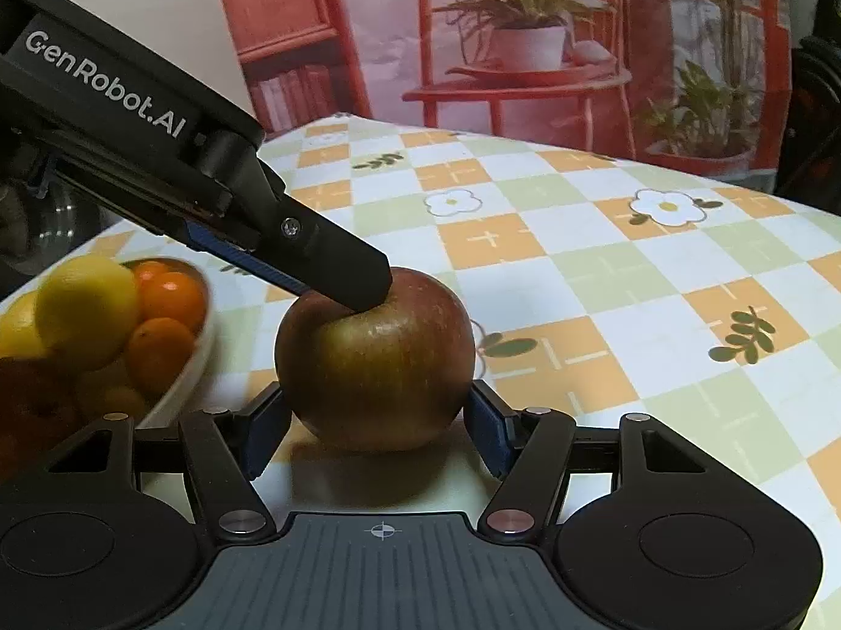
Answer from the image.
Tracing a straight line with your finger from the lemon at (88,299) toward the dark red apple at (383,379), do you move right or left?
right
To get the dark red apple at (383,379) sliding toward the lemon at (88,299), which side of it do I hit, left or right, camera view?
right
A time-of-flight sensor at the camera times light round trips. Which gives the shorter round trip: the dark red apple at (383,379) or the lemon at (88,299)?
the dark red apple
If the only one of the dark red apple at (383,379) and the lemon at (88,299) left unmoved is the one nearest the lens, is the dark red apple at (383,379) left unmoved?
yes
